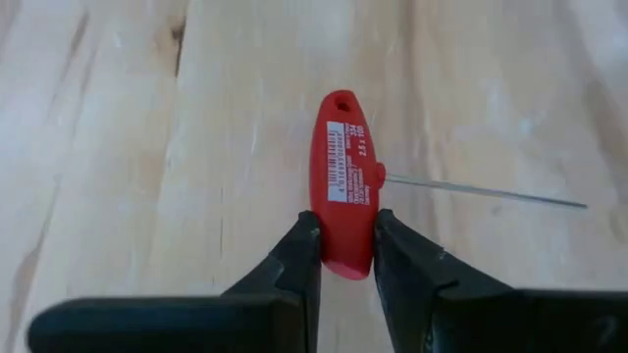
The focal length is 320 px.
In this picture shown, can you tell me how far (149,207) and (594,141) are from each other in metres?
0.22

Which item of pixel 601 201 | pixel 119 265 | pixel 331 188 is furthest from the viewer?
pixel 601 201

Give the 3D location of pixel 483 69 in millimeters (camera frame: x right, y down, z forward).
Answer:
(97, -60, 178)

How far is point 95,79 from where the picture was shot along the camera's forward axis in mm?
158

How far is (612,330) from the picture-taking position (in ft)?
0.12

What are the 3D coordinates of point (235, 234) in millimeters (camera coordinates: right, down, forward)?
(-33, 26, 137)

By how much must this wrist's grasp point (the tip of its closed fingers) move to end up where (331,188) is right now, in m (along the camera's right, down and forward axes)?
(-0.004, -0.014, -0.004)

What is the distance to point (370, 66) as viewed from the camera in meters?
0.17

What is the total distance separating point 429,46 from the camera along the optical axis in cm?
18.1

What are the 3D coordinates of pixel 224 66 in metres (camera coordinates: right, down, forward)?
(-0.046, -0.057, 0.167)

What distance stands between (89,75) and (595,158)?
10.31 inches

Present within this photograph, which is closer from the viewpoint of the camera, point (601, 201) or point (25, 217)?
point (25, 217)

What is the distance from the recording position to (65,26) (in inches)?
6.63

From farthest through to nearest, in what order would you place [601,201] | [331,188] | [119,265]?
1. [601,201]
2. [119,265]
3. [331,188]

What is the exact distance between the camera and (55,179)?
0.14 metres

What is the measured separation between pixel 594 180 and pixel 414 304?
0.491 feet

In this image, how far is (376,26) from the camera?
0.602ft

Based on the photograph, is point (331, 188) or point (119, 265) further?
point (119, 265)

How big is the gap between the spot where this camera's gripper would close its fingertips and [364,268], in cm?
1.7

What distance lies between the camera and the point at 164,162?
14.6cm

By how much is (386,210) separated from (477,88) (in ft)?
0.36

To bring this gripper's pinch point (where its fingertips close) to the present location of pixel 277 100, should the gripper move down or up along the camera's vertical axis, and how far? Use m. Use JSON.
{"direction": "up", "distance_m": 0.056}

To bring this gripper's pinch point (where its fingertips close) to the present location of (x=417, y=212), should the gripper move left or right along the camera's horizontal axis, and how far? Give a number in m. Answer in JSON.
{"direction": "right", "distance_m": 0.038}

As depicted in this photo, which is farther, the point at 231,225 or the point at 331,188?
the point at 231,225

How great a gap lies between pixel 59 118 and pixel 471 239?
20.0cm

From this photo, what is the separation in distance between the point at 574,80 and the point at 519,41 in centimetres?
3.8

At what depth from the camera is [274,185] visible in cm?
14.5
